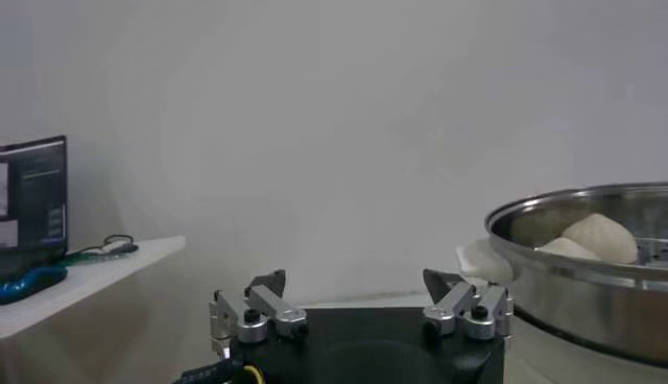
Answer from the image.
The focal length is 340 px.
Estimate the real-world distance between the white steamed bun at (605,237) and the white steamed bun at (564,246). Close to 7.8 cm.
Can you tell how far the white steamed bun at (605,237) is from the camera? 39.0 cm.
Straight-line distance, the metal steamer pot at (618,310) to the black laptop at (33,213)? Around 96.8 cm, point to point.
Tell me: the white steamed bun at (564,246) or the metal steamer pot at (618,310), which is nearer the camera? The metal steamer pot is in front.
